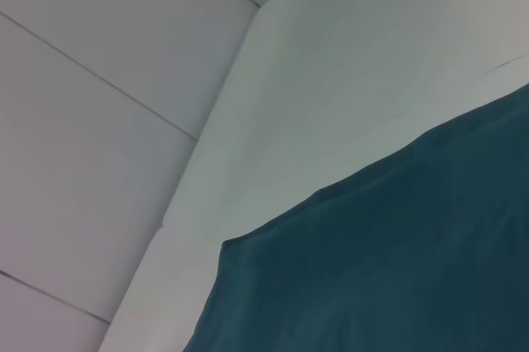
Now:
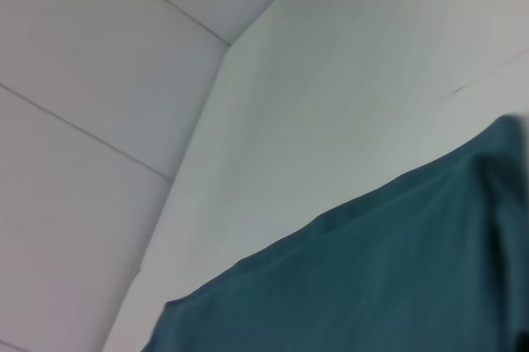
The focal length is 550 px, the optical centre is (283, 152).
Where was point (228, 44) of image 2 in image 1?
[257, 5]
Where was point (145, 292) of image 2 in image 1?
[166, 247]
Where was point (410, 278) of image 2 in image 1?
[442, 251]
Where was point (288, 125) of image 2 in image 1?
[318, 91]
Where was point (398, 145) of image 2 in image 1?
[435, 117]
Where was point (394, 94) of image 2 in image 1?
[434, 64]
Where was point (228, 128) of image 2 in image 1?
[255, 91]
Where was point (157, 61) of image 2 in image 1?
[186, 18]
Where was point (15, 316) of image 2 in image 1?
[39, 262]
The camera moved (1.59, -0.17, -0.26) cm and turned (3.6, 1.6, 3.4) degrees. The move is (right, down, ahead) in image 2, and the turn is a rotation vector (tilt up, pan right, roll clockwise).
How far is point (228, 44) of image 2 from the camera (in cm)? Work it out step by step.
Same point in image 1: (257, 5)
Lens distortion: small
With the camera's turn undone = (257, 5) rotated by (-3.6, -1.6, -3.4) degrees = (235, 43)
Parallax in x = 235 - 228 = 7 px, too small to triangulate
Depth by eye ≈ 129.6 cm
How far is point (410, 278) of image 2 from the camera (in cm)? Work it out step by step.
Same point in image 1: (442, 251)
Lens distortion: small
With the camera's turn undone = (442, 251) rotated by (-3.6, -1.6, -3.4) degrees = (434, 277)
Parallax in x = 434 - 410 = 24 px
Pixels from centre = 434 - 283 = 151 px
Depth = (focal length · move right - pixels from centre · move ahead) / parallax = (550 · 1.59 - 151 · (-0.26)) / 24 = (874.5 - (-39.26)) / 24 = 913.76 / 24 = 38.1 cm
